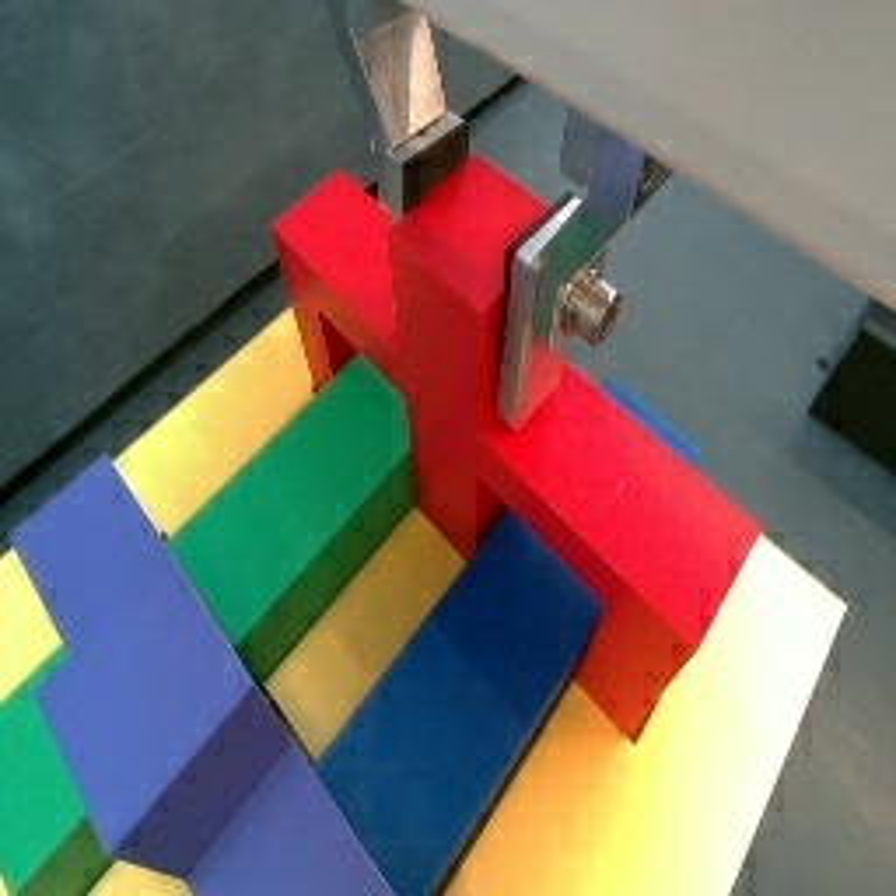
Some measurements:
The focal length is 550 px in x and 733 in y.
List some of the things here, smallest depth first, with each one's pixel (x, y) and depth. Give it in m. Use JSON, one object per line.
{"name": "blue block", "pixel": [162, 733], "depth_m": 0.100}
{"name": "blue block", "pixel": [292, 838], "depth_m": 0.120}
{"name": "blue block", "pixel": [432, 747], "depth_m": 0.146}
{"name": "yellow board", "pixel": [589, 810], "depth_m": 0.160}
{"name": "green block", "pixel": [292, 530], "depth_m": 0.172}
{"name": "yellow board", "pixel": [327, 677], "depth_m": 0.177}
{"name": "blue block", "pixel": [617, 393], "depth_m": 0.192}
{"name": "yellow board", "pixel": [250, 397], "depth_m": 0.229}
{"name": "black object", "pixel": [855, 400], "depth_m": 0.269}

